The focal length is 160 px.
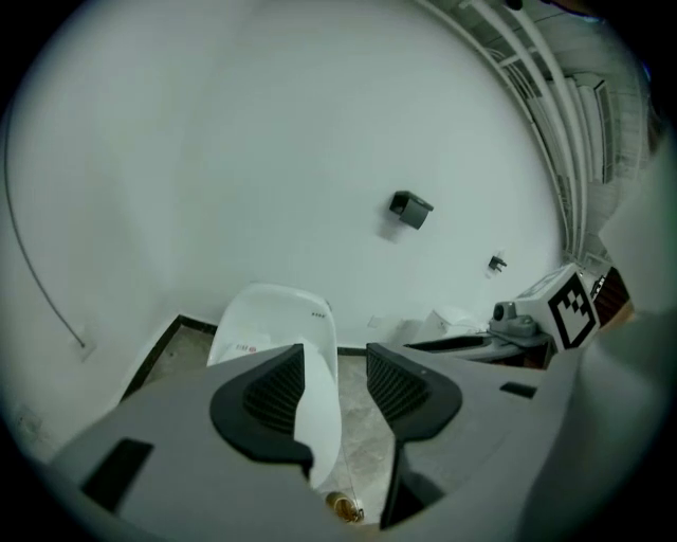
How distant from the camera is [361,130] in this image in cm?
58.7

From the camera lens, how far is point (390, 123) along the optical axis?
585 millimetres

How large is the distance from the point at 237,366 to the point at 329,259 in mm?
737

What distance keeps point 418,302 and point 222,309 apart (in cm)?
125.6

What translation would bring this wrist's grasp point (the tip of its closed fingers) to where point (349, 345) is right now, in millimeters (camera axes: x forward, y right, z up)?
(952, 73, -496)

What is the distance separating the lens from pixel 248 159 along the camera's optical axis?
1.826ft

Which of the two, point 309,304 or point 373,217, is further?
point 373,217

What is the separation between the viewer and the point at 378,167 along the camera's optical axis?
2.191 feet

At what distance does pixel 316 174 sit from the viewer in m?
0.64

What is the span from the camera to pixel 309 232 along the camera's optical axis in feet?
2.40

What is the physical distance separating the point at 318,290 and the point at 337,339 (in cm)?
40.5

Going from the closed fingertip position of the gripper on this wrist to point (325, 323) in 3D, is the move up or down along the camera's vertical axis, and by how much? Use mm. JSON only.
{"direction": "down", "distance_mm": 145}

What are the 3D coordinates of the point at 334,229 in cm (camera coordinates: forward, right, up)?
(74.8, -1.6, 18.7)

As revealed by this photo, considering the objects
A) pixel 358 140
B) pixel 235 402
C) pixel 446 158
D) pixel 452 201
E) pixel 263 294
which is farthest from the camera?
pixel 452 201

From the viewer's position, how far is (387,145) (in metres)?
0.63

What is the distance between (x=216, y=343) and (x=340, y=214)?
2.287ft

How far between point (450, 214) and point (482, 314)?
4.397 ft

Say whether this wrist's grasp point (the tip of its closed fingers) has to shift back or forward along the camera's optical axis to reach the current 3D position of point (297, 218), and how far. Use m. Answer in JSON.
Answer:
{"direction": "forward", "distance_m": 0.589}

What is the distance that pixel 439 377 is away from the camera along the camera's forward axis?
57 millimetres

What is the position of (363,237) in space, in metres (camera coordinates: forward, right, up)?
(0.790, 0.127, 0.154)

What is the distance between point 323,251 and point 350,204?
0.26 meters

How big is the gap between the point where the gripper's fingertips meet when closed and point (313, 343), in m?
0.51

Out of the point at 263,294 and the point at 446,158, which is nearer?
the point at 263,294

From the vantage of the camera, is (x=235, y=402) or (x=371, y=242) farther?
(x=371, y=242)

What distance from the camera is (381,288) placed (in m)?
0.93

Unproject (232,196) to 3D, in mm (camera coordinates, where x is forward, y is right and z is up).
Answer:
(602, -473, 321)

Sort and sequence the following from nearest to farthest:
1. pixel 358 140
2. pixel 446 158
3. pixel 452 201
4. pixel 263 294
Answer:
pixel 263 294
pixel 358 140
pixel 446 158
pixel 452 201
